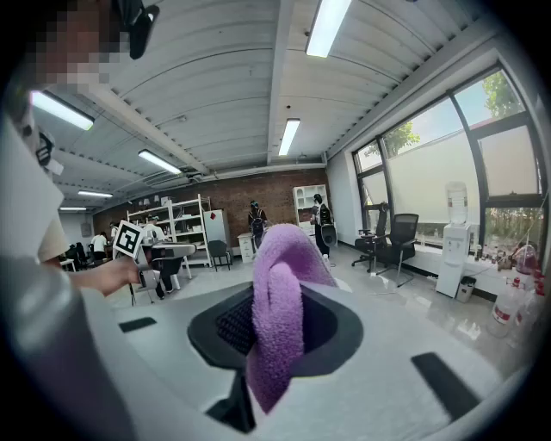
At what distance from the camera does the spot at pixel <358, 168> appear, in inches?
The spot at pixel <358, 168> sits about 115.6 in away.
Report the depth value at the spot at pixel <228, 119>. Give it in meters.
I'd say 1.795 m.
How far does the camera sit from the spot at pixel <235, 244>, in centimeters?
About 388.4 cm.
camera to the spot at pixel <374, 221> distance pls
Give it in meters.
It's roughly 2.754 m from the lens.
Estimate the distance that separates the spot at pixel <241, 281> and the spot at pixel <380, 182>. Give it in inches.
My estimate is 143.9 in.
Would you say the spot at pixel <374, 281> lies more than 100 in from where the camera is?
no
